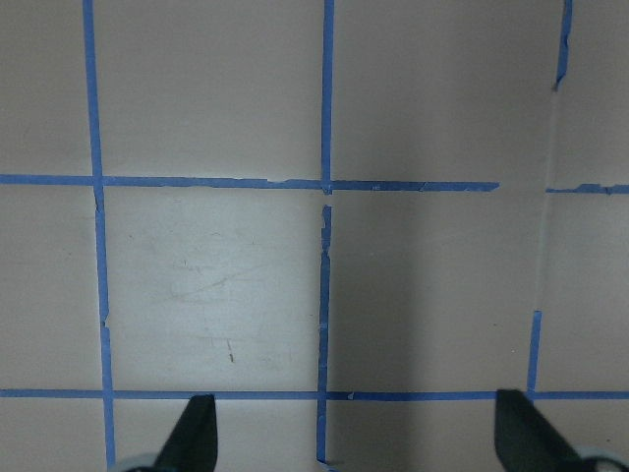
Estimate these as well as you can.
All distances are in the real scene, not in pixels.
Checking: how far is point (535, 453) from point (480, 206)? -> 40.8 cm
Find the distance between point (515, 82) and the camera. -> 47.8 cm
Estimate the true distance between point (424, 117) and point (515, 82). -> 10.2 cm
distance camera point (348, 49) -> 46.9 cm
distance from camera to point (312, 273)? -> 50.3 cm
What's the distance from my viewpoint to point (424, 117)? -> 48.1 cm
